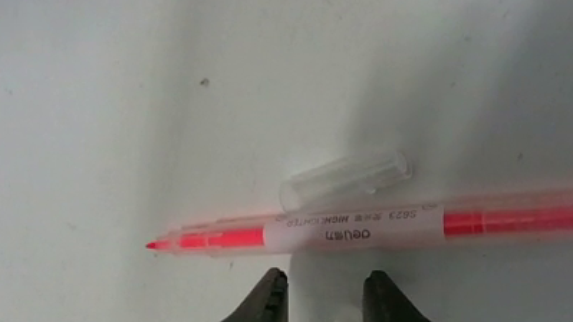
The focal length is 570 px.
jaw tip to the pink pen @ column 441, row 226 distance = 1.4 inches
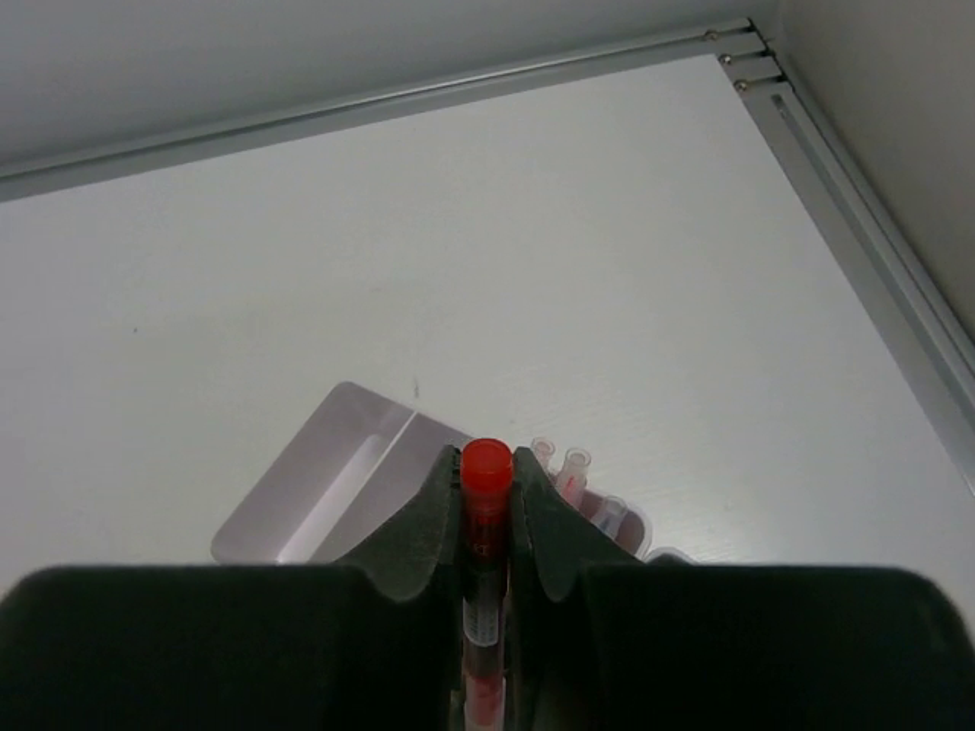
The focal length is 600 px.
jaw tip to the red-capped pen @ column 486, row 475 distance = 1.7 inches
